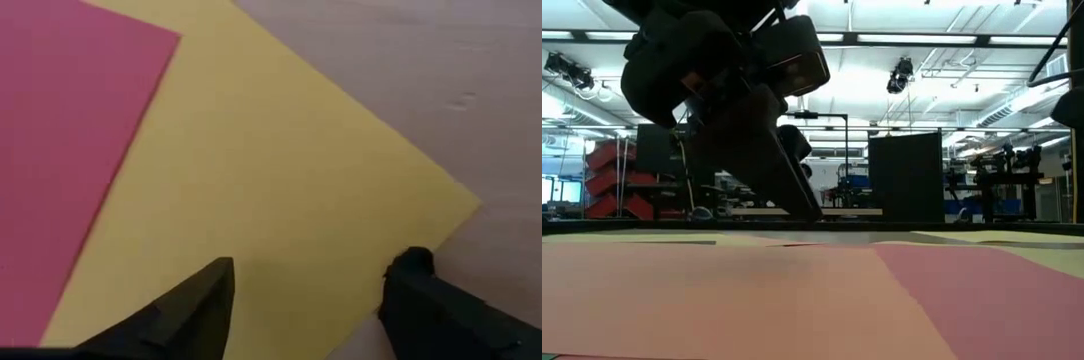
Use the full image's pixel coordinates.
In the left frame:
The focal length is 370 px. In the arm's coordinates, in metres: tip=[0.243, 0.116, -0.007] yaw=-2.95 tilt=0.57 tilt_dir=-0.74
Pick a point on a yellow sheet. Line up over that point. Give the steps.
Yellow sheet: at (282, 183)
Spot straight below the gripper: (307, 270)
Error right in the picture ≈ -0.007 m
Error up in the picture ≈ 0.026 m
Picture right, in the arm's axes = (cos(yaw), sin(yaw)) = (cos(-2.95), sin(-2.95)) = (-0.982, -0.190)
Picture up, in the arm's axes = (-sin(yaw), cos(yaw)) = (0.190, -0.982)
Move = error right × picture right + error up × picture up = -0.007 × (-0.982, -0.190) + 0.026 × (0.190, -0.982) = (0.012, -0.024) m
Goal = tip + move = (0.243, 0.116) + (0.012, -0.024) = (0.255, 0.092) m
Length of the move = √(0.012² + (-0.024)²) = 0.027 m
Lined up already (within 0.02 m)? 0.027 ≥ 0.02, so no
